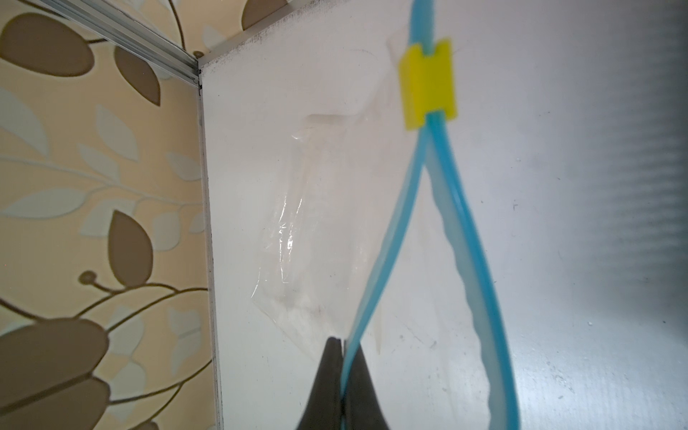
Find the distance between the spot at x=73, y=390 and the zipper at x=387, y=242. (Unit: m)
0.414 m
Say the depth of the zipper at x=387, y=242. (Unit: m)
0.289 m
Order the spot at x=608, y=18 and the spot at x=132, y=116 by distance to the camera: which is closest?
the spot at x=608, y=18
